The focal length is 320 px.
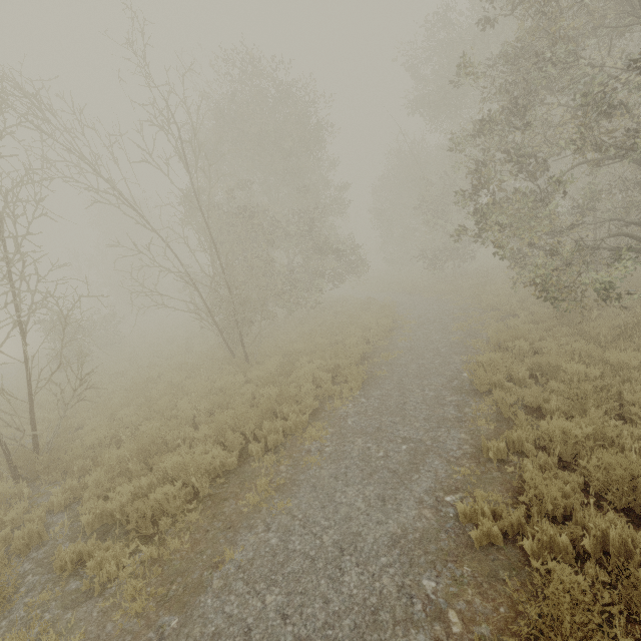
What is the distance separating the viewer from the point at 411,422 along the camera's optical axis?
692cm

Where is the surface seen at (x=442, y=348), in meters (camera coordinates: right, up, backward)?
(4.17, -0.94, -10.98)

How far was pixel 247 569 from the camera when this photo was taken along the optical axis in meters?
4.25

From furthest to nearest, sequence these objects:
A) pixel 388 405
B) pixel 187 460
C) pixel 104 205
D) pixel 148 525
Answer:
pixel 104 205, pixel 388 405, pixel 187 460, pixel 148 525

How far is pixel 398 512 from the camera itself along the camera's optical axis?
4691 millimetres

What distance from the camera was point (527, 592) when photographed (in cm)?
339

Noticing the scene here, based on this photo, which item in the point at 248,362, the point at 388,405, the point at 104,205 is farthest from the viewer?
the point at 104,205

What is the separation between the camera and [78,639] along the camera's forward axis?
3.63m

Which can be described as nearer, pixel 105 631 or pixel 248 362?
pixel 105 631

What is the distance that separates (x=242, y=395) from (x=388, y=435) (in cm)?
472

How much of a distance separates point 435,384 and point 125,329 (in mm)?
32026

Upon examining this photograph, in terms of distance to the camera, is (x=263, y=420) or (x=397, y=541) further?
(x=263, y=420)

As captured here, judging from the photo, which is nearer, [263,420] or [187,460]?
[187,460]

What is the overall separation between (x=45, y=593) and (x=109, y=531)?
1.17 meters

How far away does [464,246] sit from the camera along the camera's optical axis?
2066 centimetres

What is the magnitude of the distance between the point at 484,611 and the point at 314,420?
488cm

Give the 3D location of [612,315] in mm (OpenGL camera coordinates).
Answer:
(9031, 139, -9914)

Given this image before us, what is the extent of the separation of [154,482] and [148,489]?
16 cm

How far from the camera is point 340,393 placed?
900 cm

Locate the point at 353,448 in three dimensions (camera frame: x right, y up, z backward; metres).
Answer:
(0.65, -2.55, -6.40)

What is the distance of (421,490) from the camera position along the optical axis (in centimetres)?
502

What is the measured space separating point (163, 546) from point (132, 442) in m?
3.72

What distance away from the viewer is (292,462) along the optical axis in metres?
6.32
